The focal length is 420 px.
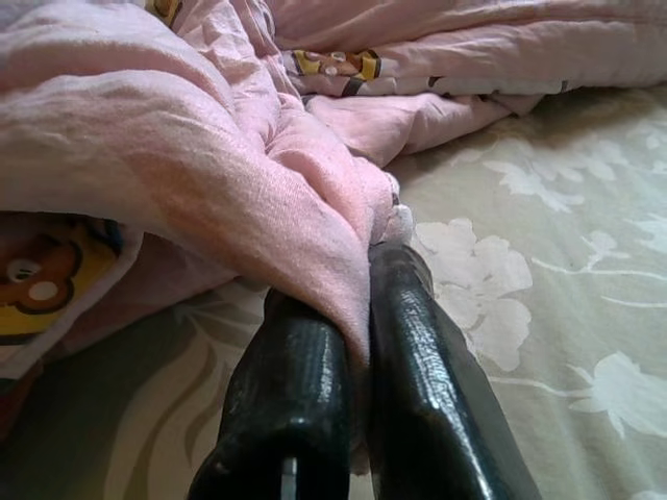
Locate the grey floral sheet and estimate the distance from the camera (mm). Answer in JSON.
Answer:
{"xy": [520, 259], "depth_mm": 259}

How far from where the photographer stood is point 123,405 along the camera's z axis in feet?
0.626

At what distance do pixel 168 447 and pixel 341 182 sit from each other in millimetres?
158

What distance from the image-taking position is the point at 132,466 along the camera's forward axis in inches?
6.96

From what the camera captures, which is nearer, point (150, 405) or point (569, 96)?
point (150, 405)

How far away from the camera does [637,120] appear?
0.364 metres

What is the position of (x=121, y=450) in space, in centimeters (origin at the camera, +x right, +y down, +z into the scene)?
(-8.9, 8.8, 18.0)

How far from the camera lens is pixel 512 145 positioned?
33.8 cm

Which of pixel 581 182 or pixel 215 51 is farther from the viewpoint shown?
pixel 581 182

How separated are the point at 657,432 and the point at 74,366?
276 millimetres

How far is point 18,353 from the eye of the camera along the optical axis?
0.151 meters

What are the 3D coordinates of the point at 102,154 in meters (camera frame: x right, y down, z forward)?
(-0.040, -0.016, 0.074)

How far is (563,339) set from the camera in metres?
0.223

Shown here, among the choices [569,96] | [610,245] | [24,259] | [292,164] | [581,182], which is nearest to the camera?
[292,164]

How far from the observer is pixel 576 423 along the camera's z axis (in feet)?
0.636

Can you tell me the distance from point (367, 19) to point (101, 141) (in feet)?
1.041

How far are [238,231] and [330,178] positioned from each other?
2.7 cm

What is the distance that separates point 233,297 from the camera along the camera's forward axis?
230 mm
